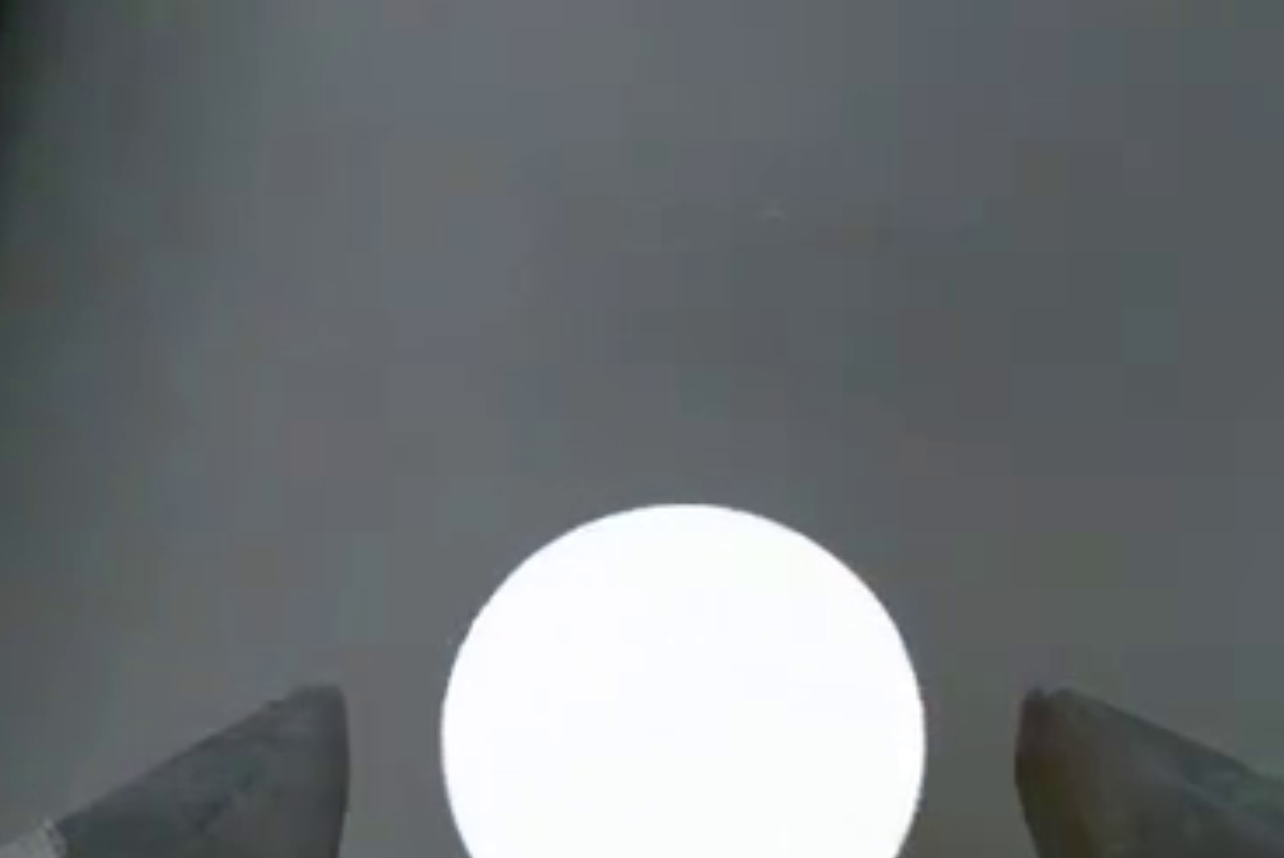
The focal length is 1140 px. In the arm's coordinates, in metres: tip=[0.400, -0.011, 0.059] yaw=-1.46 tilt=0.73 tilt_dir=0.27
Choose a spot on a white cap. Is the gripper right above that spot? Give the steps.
White cap: pixel (680, 740)
Spot straight below the gripper: (677, 755)
Error right in the picture: about 0.000 m
Error up in the picture: about 0.001 m
Picture right, in the arm's axes = (cos(yaw), sin(yaw)) = (cos(-1.46), sin(-1.46)) = (0.111, -0.994)
Picture up, in the arm's axes = (-sin(yaw), cos(yaw)) = (0.994, 0.111)
Move = error right * picture right + error up * picture up = 0.000 * (0.111, -0.994) + 0.001 * (0.994, 0.111) = (0.001, 0.000) m
Target = tip + move = (0.400, -0.011) + (0.001, 0.000) = (0.401, -0.011) m
Length of the move = sqrt(0.001^2 + 0.000^2) = 0.001 m
Lined up (within 0.02 m)? 0.001 < 0.02, so yes
